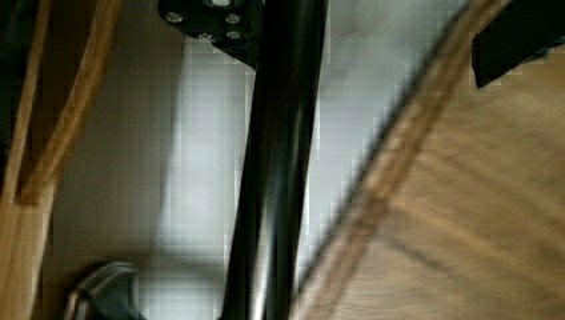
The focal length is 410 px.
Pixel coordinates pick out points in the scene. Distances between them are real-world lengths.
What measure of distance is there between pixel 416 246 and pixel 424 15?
120mm

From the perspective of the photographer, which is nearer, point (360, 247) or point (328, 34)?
point (360, 247)

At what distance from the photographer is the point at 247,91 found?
0.703 ft

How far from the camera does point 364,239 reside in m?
0.194

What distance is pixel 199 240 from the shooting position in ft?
0.673

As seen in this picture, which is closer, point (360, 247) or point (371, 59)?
point (360, 247)

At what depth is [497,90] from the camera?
207 mm

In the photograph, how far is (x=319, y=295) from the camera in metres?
0.190

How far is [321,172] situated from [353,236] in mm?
36

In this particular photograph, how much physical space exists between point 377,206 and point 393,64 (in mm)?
76

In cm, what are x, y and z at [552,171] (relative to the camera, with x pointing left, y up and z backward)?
(-13.1, -0.8, -20.4)

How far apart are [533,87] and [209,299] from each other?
193 millimetres

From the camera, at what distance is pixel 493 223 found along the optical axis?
0.199 meters

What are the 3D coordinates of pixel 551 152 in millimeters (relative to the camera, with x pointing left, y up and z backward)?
(-131, 2, -205)

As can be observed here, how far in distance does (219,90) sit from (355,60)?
0.239ft

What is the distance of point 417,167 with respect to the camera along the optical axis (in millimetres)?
200

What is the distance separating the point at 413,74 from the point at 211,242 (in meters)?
0.135

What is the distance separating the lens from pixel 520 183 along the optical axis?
203 millimetres

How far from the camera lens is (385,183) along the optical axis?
0.198 m

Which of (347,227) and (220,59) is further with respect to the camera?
(220,59)

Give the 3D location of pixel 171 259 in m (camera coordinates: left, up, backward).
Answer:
(0.058, -0.051, -0.203)
